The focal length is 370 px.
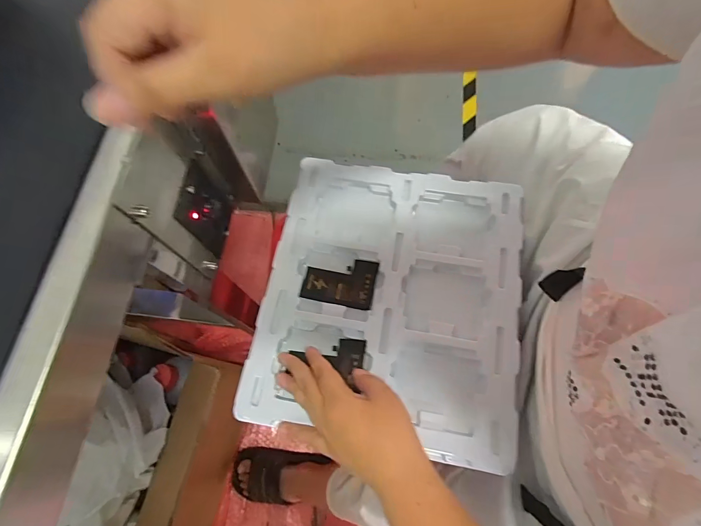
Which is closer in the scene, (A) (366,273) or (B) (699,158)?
(B) (699,158)

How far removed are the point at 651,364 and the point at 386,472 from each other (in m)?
0.184

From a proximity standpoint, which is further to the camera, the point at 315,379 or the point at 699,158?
the point at 315,379

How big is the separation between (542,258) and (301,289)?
0.278m

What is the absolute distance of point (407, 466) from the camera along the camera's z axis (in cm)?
27.5

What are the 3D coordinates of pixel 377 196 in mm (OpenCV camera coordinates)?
(34, -84, 463)

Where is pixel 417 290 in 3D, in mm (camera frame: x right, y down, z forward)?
(77, 31, 417)

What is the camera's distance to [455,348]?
38.6 cm

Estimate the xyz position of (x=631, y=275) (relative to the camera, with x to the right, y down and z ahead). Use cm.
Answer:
(17.0, 0.8, 22.1)

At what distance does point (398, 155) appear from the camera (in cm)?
116.1

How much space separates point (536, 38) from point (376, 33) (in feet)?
0.365

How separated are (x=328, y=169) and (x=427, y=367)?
0.265 metres

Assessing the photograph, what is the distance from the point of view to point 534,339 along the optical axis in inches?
15.31

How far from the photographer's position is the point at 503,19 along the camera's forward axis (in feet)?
0.726

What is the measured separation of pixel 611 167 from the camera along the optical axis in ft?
1.368

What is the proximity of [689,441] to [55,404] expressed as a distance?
48.9cm

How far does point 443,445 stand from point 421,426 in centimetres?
2.6

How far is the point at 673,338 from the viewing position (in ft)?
0.578

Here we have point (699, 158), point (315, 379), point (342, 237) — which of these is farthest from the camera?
point (342, 237)

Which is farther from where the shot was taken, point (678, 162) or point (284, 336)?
point (284, 336)

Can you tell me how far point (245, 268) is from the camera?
100.8 centimetres

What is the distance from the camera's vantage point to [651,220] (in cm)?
20.7

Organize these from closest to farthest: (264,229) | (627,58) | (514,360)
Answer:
(627,58) → (514,360) → (264,229)
